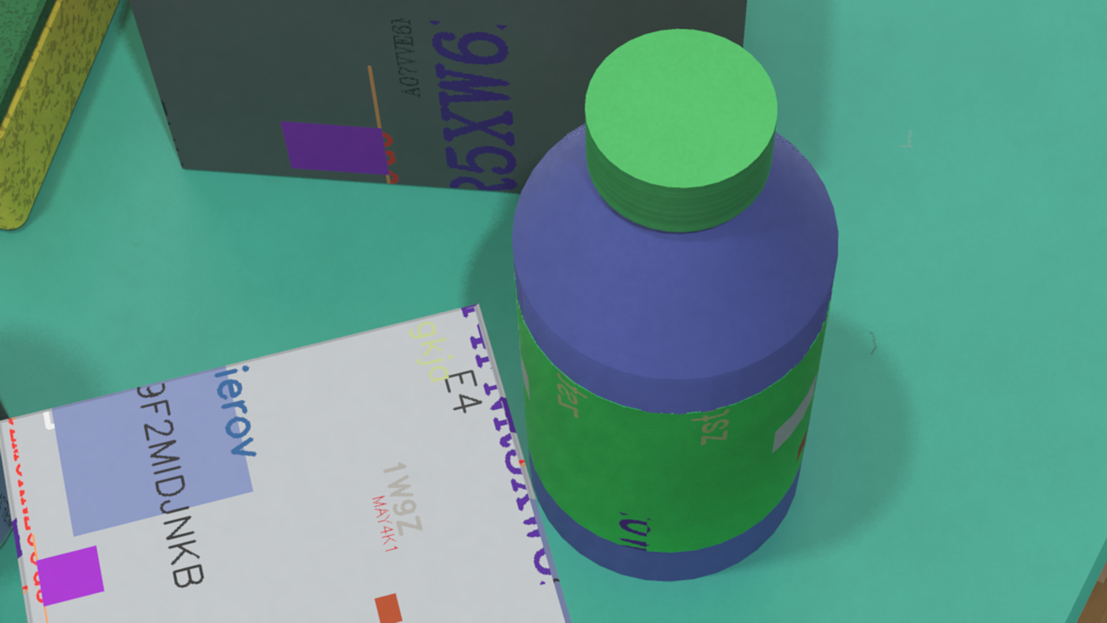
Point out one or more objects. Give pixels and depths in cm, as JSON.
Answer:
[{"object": "bottle", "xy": [671, 311], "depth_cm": 35.2}]

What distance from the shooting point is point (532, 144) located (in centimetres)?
46.2

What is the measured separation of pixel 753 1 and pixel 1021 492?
0.135 meters

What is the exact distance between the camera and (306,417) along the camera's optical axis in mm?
268

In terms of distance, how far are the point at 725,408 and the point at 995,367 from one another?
107 mm

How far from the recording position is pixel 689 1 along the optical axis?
414mm

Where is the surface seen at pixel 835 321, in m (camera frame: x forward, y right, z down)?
(0.463, 0.060, 0.002)

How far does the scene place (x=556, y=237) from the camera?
0.360m

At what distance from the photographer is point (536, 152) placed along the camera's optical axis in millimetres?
465

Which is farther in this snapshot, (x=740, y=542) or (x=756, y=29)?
(x=756, y=29)

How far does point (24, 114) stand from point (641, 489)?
0.538 feet

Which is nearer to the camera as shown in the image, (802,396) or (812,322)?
(812,322)

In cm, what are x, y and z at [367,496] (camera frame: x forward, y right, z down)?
(26.3, -2.3, 2.2)

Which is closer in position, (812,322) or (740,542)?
(812,322)

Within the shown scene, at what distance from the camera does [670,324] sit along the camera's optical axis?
1.160 ft

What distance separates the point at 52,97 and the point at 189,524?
239 millimetres

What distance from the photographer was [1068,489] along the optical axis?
0.442 meters

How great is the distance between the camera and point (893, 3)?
1.653 ft
